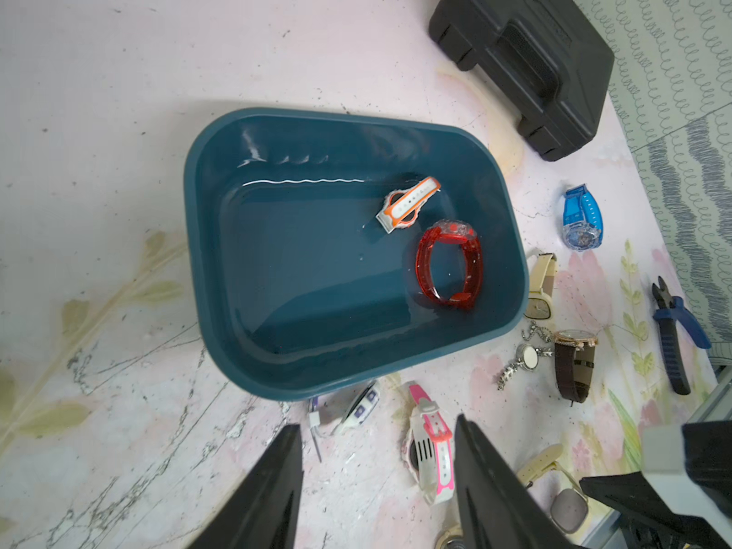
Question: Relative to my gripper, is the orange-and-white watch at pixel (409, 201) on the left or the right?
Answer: right

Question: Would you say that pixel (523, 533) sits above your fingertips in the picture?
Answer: No

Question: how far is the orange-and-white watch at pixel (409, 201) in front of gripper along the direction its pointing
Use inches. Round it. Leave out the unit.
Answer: 8

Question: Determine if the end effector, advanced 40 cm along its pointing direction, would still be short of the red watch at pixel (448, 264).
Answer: No

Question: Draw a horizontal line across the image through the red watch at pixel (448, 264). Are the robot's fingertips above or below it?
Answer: Below

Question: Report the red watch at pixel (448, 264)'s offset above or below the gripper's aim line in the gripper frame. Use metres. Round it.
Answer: 0.05 down

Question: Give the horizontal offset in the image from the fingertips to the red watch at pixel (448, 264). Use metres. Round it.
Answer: 0.07 to the right

